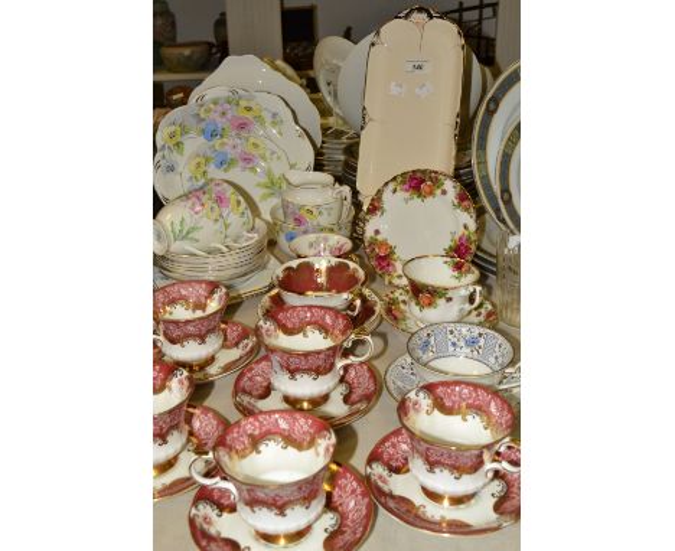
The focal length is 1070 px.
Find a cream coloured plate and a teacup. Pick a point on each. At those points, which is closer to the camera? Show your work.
Cream coloured plate: pixel (410, 98), depth ≈ 133.9 cm
Teacup: pixel (274, 472), depth ≈ 90.4 cm
Depths: 90.4 < 133.9
Closer: teacup
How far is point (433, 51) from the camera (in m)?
1.32
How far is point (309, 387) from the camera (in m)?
1.01
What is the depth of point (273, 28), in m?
1.55
